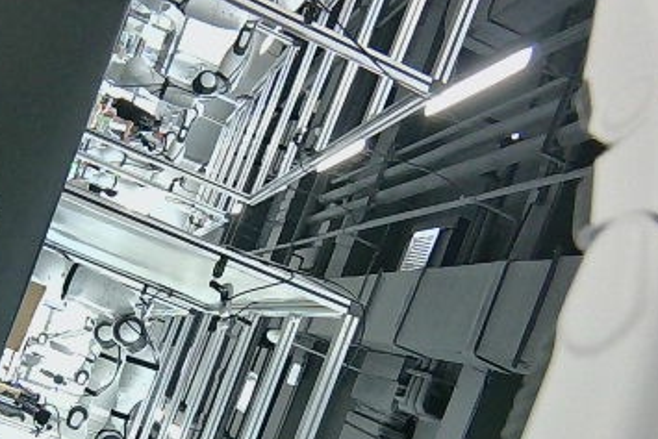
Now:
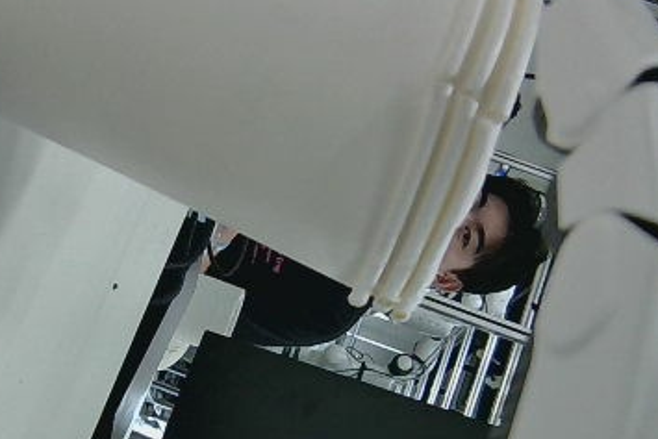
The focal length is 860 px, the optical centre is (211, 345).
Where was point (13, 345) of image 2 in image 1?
out of view
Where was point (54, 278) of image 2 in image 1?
out of view
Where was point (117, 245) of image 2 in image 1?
out of view
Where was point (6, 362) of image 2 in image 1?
out of view
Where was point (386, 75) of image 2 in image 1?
out of view
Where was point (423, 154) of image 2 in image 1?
out of view
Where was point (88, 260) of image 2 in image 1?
out of view
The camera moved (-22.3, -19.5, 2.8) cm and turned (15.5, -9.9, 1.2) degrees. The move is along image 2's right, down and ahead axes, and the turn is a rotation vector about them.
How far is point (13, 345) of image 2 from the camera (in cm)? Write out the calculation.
In image 1: out of view, so can't triangulate
Depth by eye: about 30.9 cm
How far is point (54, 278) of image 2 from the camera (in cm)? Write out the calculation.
In image 1: out of view, so can't triangulate
Depth by eye: about 32.6 cm
